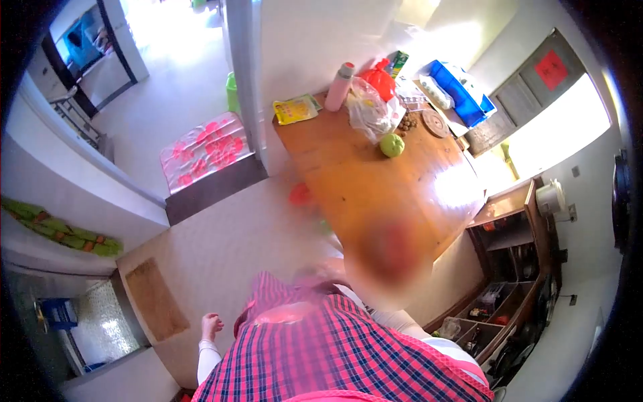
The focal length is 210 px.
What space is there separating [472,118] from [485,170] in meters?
1.260

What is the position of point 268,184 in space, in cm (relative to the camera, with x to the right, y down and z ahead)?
(-31.3, -11.1, 141.6)

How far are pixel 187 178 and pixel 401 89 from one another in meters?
1.526

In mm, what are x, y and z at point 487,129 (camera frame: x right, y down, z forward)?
(1777, -731, 1450)

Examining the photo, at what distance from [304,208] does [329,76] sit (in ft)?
2.633

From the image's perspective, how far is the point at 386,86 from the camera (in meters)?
0.789

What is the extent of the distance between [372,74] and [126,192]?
1.856 meters

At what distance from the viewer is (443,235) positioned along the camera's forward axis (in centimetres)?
73.5

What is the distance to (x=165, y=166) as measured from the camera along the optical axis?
4.336ft

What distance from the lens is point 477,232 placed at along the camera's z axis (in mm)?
1492

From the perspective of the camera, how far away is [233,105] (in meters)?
1.472

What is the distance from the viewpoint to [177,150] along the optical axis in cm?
133.2

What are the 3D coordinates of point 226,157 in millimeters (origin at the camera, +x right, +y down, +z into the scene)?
(-651, -325, 1435)

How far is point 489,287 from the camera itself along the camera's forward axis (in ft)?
4.284

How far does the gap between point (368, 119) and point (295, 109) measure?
29.2 centimetres

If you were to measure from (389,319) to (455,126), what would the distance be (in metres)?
1.118

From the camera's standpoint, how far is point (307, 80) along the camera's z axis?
2.388 feet

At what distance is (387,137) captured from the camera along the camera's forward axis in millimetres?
727
